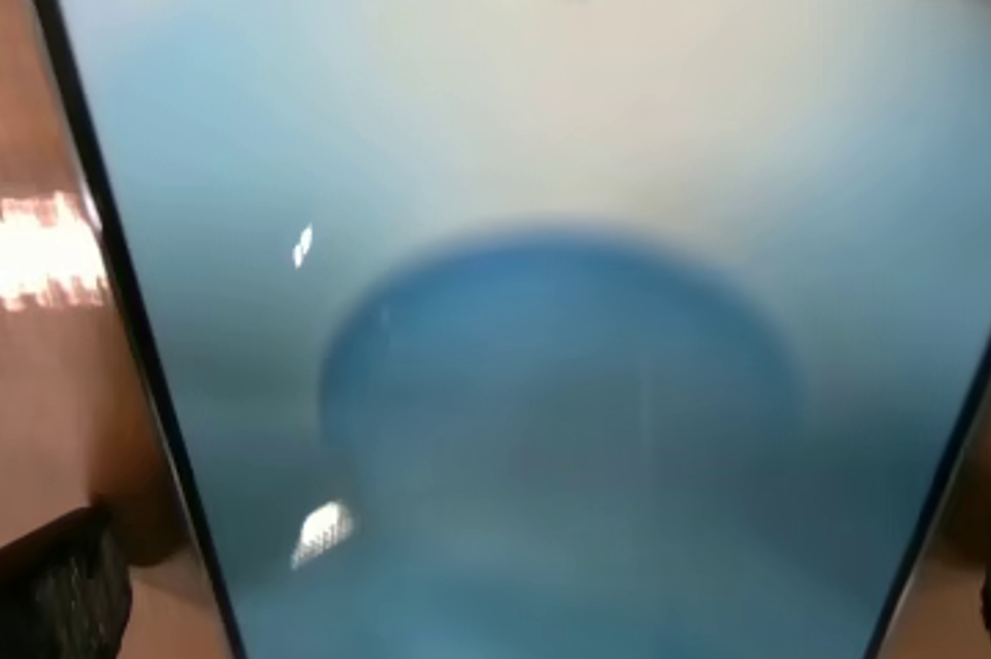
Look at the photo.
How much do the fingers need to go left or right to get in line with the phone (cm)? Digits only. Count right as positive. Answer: 0.2
